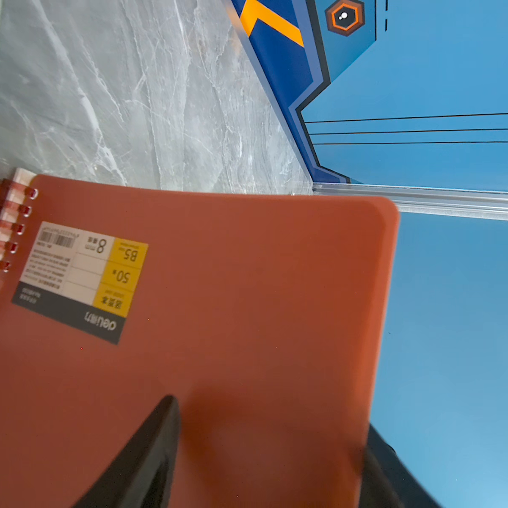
To line the gripper up with the small frosted notebook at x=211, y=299, it needs to move 0.6 inches to the left.
The camera's distance to the small frosted notebook comes out to 3.9 inches.
The vertical component of the small frosted notebook's offset from the gripper axis, in the wrist image, is 1.1 inches up.
